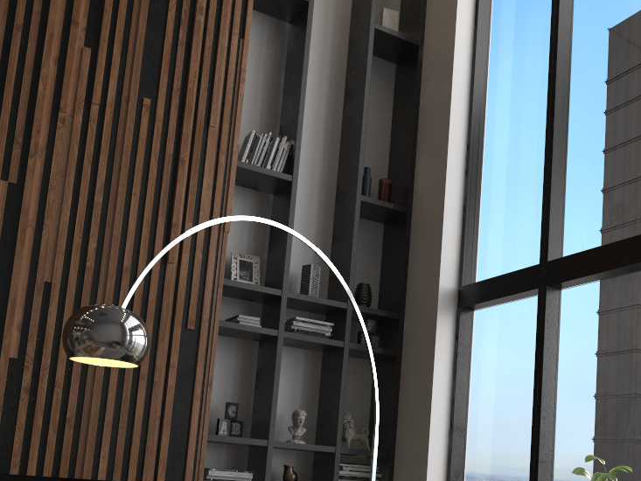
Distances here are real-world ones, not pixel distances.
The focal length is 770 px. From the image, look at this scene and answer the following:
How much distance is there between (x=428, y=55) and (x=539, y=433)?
316 centimetres

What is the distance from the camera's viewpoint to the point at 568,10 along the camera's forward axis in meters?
5.16

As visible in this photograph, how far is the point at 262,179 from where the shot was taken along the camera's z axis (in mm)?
5501

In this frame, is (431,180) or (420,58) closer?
(431,180)

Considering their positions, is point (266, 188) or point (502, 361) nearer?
point (502, 361)

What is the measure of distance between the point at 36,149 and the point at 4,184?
0.27 m

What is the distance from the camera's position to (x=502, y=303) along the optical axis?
507 centimetres

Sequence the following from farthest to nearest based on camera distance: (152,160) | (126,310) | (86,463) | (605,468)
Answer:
(152,160) > (86,463) > (605,468) > (126,310)

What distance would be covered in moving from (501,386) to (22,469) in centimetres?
294

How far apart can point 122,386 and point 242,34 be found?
2.46 meters

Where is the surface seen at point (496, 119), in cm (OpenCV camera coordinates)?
(126, -85, 564)

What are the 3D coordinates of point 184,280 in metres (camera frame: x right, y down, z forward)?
(-0.83, 0.25, 4.77)

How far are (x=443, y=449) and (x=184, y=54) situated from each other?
10.1 ft

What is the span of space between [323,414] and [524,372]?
1.51m

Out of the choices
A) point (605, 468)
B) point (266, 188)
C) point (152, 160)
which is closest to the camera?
point (605, 468)

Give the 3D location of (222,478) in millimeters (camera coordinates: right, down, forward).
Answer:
(-640, 1533, 4807)

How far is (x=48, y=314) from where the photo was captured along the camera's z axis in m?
4.36

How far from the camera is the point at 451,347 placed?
207 inches

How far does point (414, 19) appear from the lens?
642cm

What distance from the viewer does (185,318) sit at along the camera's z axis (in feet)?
15.6

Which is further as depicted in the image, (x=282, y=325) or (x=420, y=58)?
(x=420, y=58)

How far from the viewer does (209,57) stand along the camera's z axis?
5.21m

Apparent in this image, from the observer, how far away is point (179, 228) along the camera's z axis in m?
4.85
